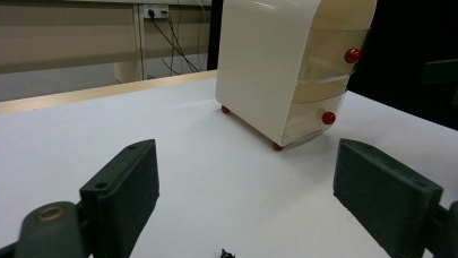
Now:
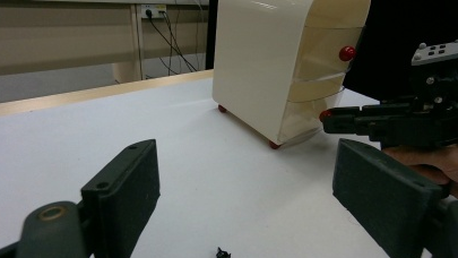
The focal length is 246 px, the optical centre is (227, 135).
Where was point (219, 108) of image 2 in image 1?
[223, 108]
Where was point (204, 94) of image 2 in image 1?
[206, 95]
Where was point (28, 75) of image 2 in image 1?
[30, 73]
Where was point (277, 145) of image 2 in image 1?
[281, 146]
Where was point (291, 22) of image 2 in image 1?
[297, 23]
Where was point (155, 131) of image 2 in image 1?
[157, 132]
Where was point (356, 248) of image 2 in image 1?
[361, 251]
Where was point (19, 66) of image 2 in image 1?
[21, 64]
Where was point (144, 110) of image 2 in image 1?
[147, 110]
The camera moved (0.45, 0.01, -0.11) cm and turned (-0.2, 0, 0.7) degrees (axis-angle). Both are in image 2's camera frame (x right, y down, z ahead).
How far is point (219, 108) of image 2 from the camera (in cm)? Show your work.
Match in image 1: (223, 108)
Lens distortion: small
With the camera's turn undone = (223, 108) rotated by (0.2, 0, -0.7) degrees = (223, 107)
Parallax in x = 223 - 219 = 4 px, too small to triangulate
Depth by eye ≈ 42.5 cm
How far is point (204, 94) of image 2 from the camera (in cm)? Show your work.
Match in image 1: (206, 95)
Lens distortion: small
With the camera's turn undone = (206, 95) rotated by (0.2, 0, -0.7) degrees = (205, 94)
Parallax in x = 205 - 204 = 1 px, too small to triangulate
Depth by eye ≈ 48.7 cm
